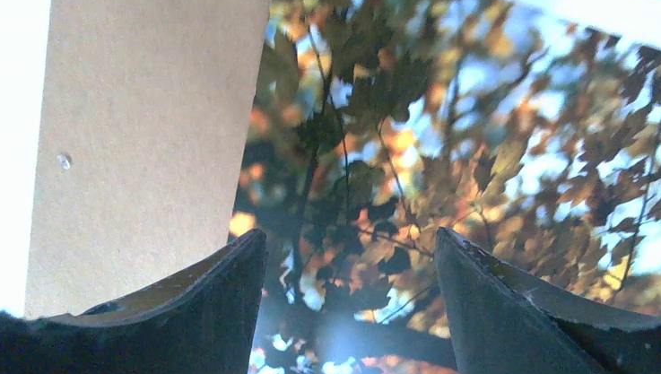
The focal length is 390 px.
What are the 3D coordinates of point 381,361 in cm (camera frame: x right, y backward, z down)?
(2.8, -20.6, 9.5)

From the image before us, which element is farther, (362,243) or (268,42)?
(362,243)

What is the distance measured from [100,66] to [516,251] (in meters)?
0.200

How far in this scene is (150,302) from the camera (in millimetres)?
80

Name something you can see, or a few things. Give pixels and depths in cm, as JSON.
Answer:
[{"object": "brown backing board", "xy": [147, 127], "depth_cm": 16.8}]

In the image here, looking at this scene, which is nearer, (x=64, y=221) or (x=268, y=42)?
(x=268, y=42)

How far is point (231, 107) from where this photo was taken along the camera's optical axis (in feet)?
0.536

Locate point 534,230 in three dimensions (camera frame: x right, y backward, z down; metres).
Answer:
(0.096, -0.176, 0.021)

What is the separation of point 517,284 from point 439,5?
4.32 inches

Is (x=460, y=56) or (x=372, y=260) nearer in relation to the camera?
(x=460, y=56)

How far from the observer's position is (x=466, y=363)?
0.107 metres

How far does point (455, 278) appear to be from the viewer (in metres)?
0.119

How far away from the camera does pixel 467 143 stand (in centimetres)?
16.4

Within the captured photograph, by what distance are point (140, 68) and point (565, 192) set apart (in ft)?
0.626

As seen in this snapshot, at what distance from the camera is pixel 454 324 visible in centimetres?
12.0

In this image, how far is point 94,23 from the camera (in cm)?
15.5

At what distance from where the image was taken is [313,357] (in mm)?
206

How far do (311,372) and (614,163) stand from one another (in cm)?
18.2
